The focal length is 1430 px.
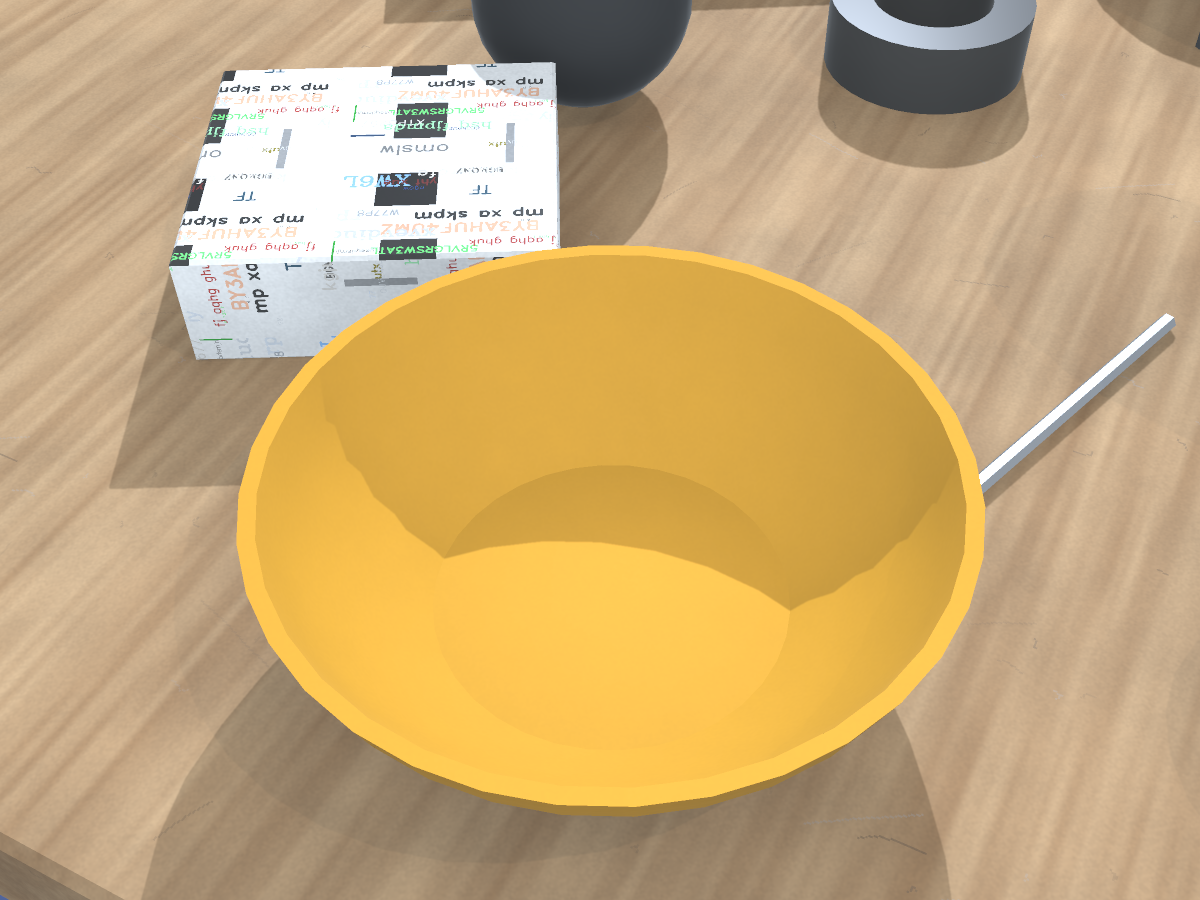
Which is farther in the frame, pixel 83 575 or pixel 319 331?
pixel 319 331

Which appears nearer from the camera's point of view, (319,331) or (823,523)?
(823,523)

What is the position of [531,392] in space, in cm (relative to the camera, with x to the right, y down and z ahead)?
(-1.4, -1.1, 28.5)

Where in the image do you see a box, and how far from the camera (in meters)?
(358,195), 0.308 meters

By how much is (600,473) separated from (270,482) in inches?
2.73

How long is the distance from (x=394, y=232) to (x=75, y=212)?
3.98 inches

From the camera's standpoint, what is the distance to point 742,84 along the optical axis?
0.387 meters

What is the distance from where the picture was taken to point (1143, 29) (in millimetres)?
403

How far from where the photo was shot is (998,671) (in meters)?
0.255

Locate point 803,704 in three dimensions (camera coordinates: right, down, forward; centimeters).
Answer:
(3.4, 4.2, 23.7)

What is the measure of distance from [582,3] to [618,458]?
0.395 ft

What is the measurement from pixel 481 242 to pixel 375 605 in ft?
0.277

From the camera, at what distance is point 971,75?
1.208 feet

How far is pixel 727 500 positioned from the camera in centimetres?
27.8

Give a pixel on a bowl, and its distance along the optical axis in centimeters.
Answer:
[610, 529], 27.4 centimeters

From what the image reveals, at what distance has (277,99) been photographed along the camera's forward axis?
33.5 cm

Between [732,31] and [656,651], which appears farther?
[732,31]

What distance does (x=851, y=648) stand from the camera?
24.2 centimetres

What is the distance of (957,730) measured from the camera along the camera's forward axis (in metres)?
0.247
